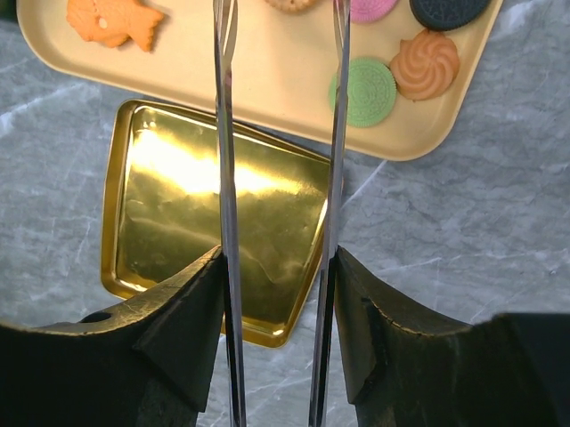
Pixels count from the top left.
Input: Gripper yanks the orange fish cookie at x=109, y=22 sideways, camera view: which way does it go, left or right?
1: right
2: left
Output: 1: right
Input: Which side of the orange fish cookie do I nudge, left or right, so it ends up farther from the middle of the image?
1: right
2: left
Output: 1: right
